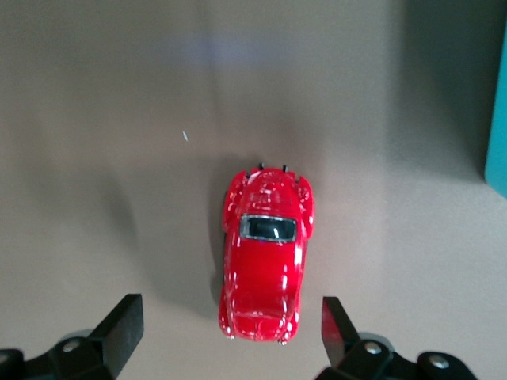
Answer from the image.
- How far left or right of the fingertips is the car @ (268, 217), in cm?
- Approximately 1.6 centimeters right.
